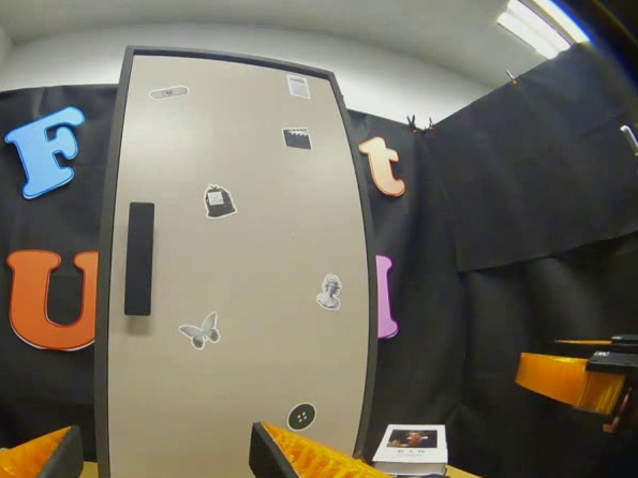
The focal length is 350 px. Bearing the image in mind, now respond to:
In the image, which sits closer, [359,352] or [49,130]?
[359,352]

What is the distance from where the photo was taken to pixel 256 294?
0.403m

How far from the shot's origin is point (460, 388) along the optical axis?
1087 millimetres

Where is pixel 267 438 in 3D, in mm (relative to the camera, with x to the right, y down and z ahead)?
(-14, 94, 121)

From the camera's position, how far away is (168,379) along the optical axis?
326 millimetres

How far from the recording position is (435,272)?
1194 millimetres

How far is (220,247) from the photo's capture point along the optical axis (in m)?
0.398

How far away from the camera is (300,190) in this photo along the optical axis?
47.9 centimetres

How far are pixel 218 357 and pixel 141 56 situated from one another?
54.0cm

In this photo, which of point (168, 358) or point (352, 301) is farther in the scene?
point (352, 301)

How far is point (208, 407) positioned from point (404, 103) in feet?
6.722

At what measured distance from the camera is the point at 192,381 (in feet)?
1.111

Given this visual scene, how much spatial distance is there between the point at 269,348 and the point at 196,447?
166mm

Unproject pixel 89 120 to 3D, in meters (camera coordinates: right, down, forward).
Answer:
(-0.670, -0.462, 0.853)

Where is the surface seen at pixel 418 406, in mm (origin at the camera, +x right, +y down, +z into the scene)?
(392, 593, 1013)

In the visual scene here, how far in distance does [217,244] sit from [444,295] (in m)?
0.992

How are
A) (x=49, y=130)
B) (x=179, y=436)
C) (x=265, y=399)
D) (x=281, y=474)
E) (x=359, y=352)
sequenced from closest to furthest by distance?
(x=281, y=474), (x=179, y=436), (x=265, y=399), (x=359, y=352), (x=49, y=130)

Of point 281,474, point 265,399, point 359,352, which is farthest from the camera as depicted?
point 359,352

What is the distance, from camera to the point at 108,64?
4.422ft

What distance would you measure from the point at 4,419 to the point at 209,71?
3.338 feet

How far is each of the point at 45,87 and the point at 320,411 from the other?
133.6 cm

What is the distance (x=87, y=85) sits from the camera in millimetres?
906

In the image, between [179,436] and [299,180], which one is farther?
[299,180]
